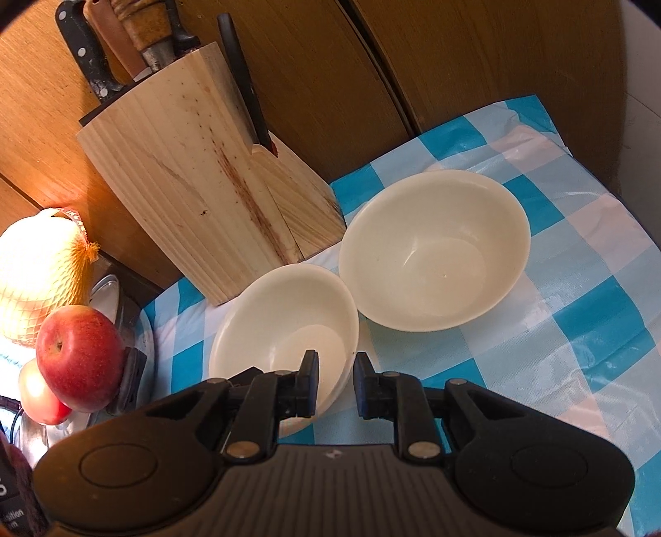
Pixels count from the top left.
more distant of pixel (550, 380) / pixel (382, 72)	Pixel (382, 72)
deeper object, pixel (389, 265) vs pixel (188, 433)	Pixel (389, 265)
camera-to-pixel (111, 290) distance	28.7 cm
estimated 3D distance, pixel (259, 136) to pixel (188, 433)	20.4 cm
